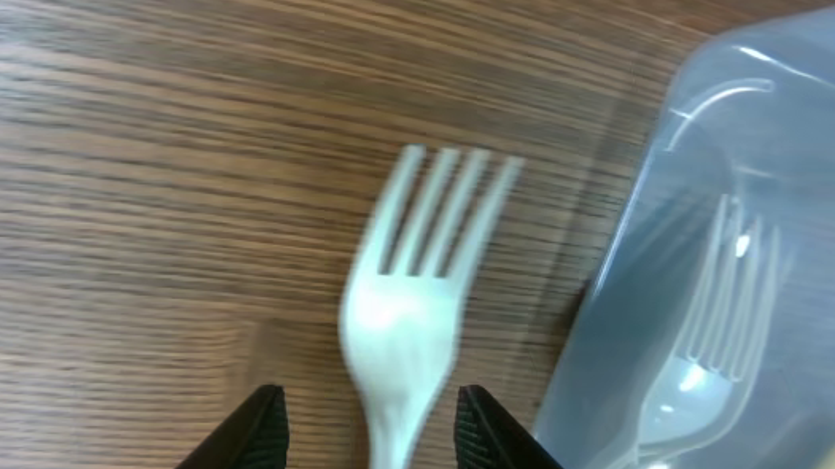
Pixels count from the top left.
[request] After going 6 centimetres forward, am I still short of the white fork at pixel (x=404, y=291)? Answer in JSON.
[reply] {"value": false}
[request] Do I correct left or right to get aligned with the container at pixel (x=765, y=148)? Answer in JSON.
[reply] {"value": "right"}
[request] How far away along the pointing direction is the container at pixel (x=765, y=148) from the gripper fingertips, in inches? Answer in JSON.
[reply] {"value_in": 2.1}
